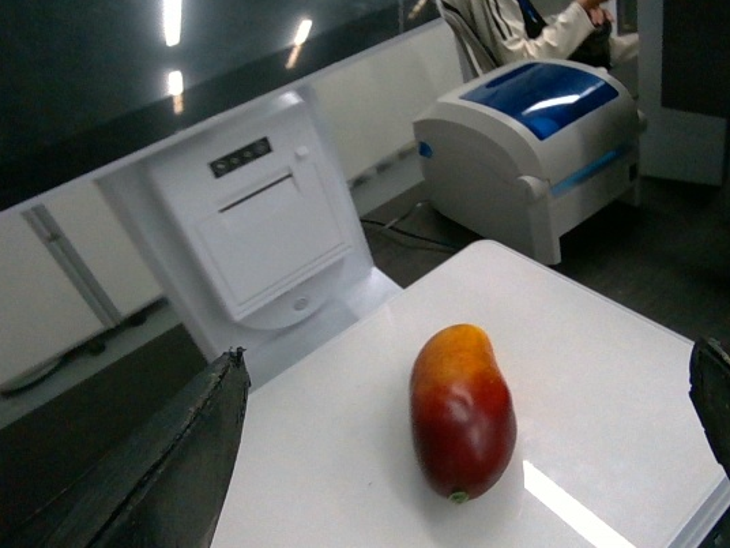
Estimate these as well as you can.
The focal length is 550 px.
Length of the mango? (Unit: cm)
Answer:
10.7 centimeters
Work out how far the mango is from the camera's viewpoint. (Unit: cm)
Answer:
30.9 centimeters
narrower than 20 centimeters, the mango? Yes or no?
Answer:
Yes
